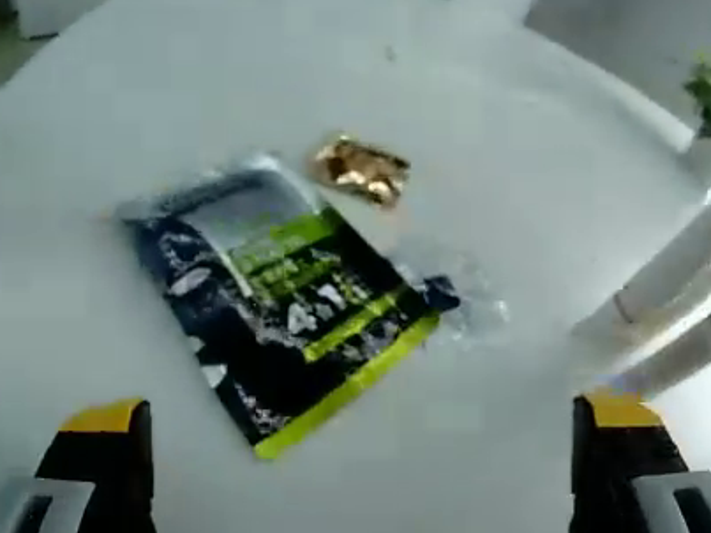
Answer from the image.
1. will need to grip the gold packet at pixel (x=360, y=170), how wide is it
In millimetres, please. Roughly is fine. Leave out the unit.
67
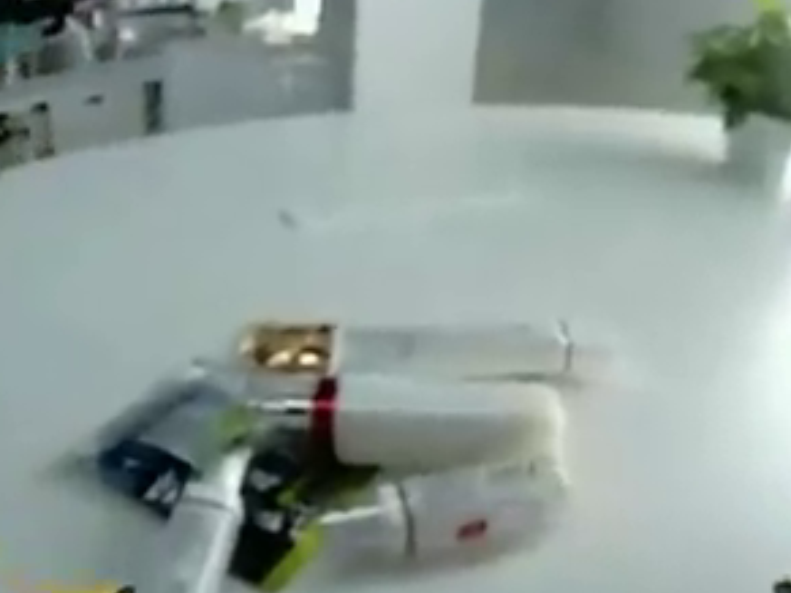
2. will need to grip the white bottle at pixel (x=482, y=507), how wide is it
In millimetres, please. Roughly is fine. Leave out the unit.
37
